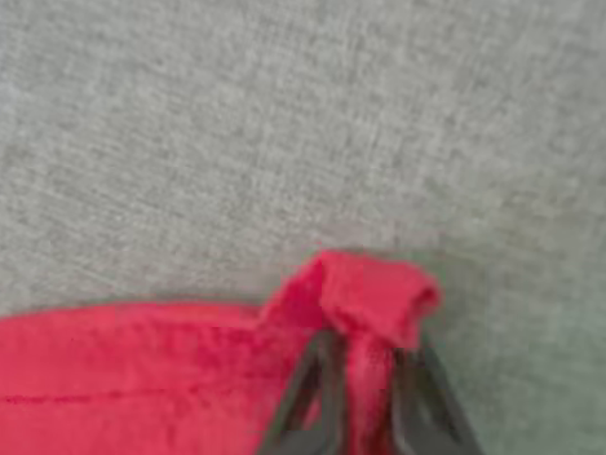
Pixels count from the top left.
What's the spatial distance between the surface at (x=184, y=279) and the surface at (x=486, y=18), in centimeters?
Somewhere around 5.8 cm.
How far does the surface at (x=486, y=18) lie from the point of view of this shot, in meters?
I'd say 0.087 m.
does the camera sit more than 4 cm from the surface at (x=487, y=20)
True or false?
true
